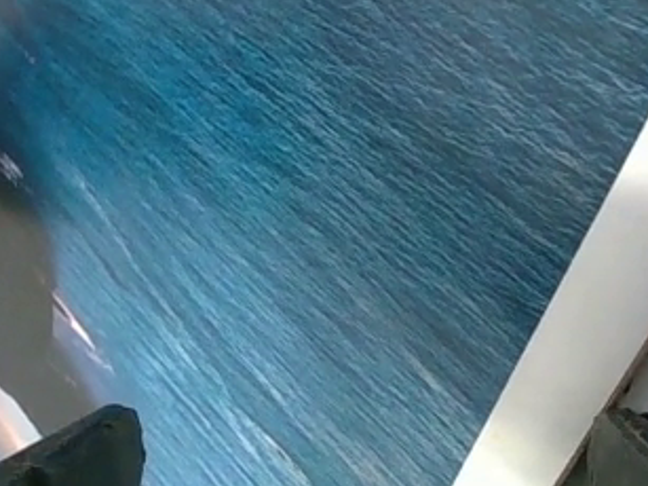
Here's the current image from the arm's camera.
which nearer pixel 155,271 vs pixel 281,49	pixel 281,49
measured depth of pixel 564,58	13.8cm
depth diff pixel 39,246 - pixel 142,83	5.9cm
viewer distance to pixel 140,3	21.4cm
